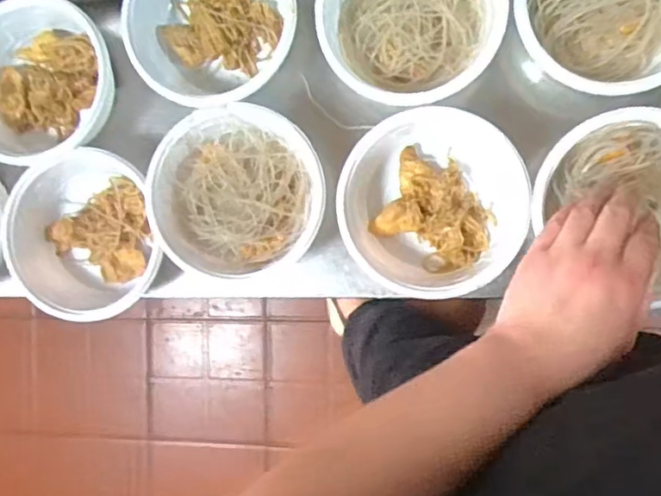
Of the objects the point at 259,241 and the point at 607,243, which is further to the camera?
the point at 259,241

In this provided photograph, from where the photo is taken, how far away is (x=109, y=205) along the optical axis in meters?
0.629

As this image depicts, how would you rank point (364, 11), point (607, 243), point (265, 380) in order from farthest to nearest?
point (265, 380), point (364, 11), point (607, 243)

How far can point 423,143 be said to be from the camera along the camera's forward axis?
23.67 inches

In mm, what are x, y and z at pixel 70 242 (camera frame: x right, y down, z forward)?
(-283, -6, 643)

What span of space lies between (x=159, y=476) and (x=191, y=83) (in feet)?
3.990

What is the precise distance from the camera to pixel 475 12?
0.569 metres

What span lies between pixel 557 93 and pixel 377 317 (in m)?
0.411

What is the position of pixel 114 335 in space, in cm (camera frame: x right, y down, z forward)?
(-54.3, 21.8, 149.0)

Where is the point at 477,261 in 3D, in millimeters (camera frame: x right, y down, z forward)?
(143, 13, 586)

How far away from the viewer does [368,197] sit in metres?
0.603

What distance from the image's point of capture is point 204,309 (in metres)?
1.448

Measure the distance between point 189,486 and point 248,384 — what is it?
1.050 ft

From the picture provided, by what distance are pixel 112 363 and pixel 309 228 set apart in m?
1.105

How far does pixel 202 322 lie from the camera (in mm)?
1457

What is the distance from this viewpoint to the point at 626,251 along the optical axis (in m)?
0.448

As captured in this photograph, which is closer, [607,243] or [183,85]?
[607,243]

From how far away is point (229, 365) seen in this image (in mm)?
1465

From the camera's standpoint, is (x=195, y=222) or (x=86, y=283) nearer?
(x=195, y=222)

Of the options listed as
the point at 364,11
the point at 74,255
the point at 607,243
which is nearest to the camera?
the point at 607,243

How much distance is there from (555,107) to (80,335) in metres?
1.299

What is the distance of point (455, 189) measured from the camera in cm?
58.1

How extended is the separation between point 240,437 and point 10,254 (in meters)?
1.001
